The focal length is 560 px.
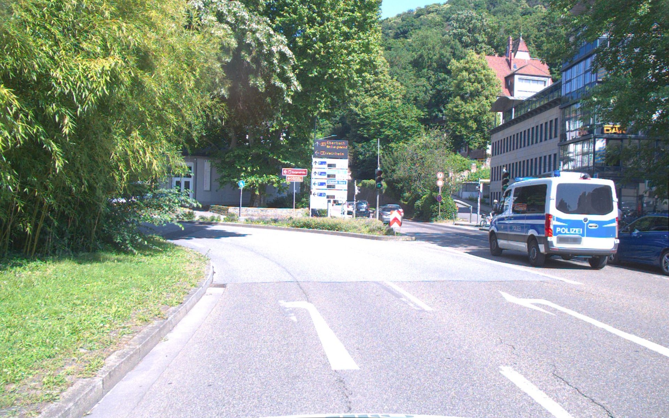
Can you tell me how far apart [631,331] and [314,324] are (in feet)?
12.9

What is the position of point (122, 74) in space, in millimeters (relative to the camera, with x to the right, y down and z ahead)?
(-3665, -2114, 9492)

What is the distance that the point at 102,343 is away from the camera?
5.41 metres

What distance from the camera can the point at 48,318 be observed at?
623 cm

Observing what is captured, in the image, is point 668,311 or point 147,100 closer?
point 668,311

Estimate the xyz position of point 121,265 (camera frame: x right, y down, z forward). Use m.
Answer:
(-4.38, 1.15, 11.30)

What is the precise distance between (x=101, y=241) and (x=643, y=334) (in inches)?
450

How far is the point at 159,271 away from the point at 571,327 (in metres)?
7.06

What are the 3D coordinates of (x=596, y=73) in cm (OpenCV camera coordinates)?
(952, -470, 2093)

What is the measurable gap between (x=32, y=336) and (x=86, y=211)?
8462 mm

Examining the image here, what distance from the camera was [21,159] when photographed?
31.8ft

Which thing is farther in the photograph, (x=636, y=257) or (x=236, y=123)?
(x=236, y=123)

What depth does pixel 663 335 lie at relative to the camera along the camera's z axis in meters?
6.65

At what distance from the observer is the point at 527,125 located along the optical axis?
64.1 meters

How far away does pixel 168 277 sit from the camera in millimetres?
9726

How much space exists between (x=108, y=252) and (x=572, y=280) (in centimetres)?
1042

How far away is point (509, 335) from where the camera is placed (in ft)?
21.9

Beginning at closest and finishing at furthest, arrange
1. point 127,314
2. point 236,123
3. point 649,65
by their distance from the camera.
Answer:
point 127,314 → point 649,65 → point 236,123

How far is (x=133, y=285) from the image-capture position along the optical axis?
8.69 meters

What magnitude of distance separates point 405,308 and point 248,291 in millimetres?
2959

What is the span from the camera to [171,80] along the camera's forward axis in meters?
14.2

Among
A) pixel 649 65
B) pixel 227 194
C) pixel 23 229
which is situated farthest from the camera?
pixel 227 194
